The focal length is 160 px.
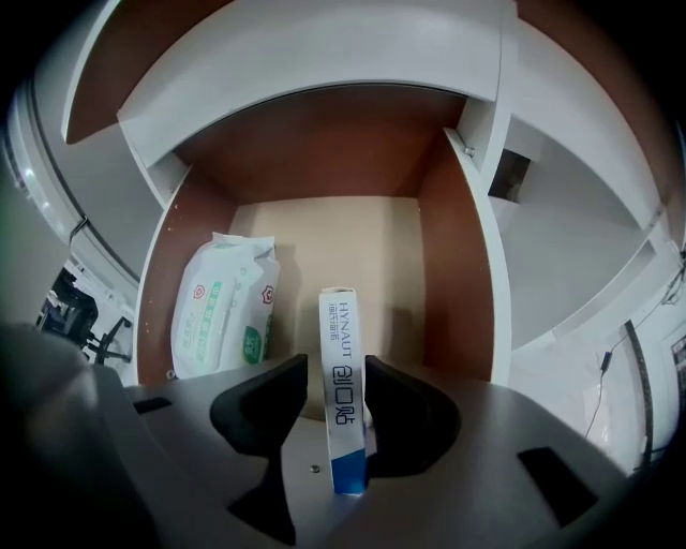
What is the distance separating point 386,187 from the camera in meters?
0.18

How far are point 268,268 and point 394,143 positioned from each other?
0.18 metres

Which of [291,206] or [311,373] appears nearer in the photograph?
[311,373]

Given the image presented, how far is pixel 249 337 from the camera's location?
0.13 meters

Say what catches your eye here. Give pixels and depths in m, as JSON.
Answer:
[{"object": "open drawer", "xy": [355, 231], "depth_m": 0.197}]

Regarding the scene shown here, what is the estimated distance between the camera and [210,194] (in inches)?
6.90

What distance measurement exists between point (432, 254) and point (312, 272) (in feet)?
0.44

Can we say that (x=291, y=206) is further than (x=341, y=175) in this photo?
Yes

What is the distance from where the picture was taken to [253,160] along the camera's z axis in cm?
14.6

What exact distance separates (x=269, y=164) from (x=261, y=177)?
1.13 inches

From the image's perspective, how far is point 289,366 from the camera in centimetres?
8.7

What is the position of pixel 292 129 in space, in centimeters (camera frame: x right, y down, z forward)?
(-4.4, -13.0, 11.2)

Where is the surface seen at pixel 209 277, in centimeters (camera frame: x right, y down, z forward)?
(-13.9, 0.1, 14.3)

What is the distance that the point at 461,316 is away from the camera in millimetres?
96

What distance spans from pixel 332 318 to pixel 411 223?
0.17m

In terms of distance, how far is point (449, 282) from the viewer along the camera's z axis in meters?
0.12

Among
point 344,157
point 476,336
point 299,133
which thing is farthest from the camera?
point 344,157

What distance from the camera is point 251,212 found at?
0.22 meters
